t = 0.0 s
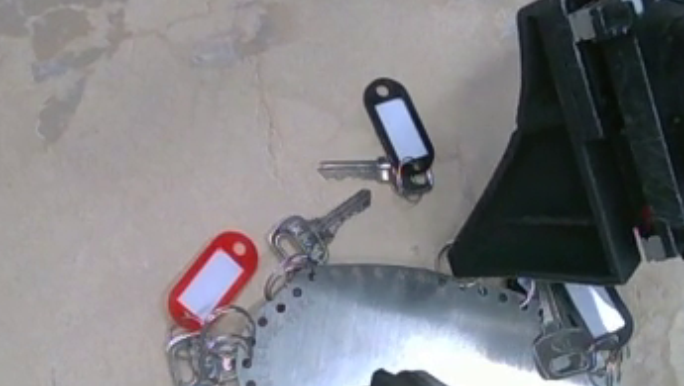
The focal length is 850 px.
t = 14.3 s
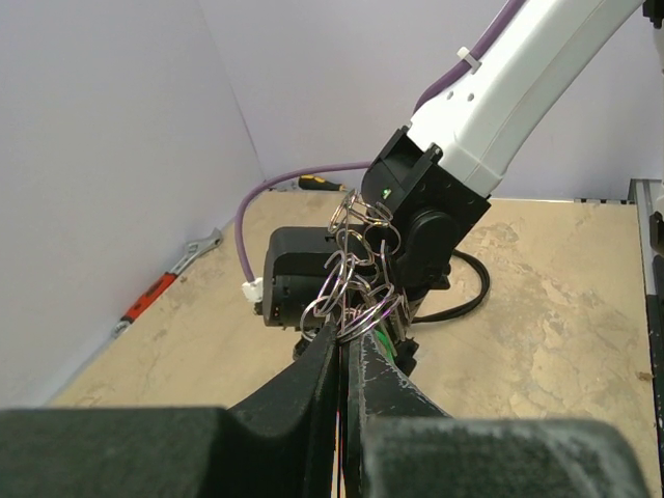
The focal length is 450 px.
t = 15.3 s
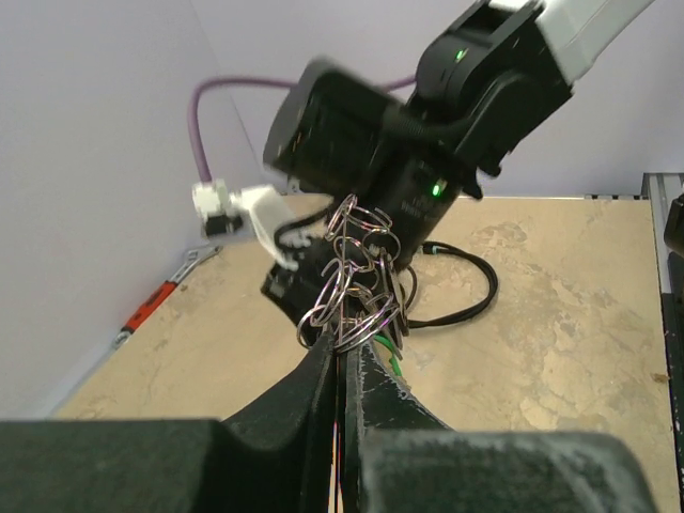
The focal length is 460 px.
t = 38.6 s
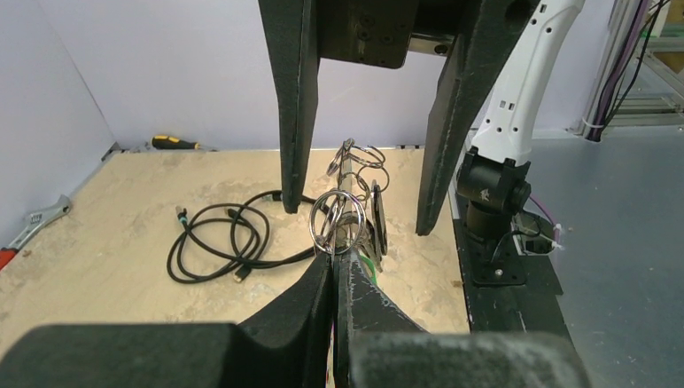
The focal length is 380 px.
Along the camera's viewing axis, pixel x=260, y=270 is 561 millimetres out.
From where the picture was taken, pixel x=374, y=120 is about 795 millimetres away.
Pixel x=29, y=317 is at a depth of 539 millimetres.
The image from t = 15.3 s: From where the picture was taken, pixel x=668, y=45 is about 570 millimetres away.
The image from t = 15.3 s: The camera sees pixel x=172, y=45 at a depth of 803 millimetres.
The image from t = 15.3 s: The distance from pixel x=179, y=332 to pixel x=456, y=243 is 434 millimetres.
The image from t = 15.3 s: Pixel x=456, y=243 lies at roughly 688 millimetres from the camera.
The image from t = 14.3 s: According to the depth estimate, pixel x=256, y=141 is 992 millimetres from the camera.
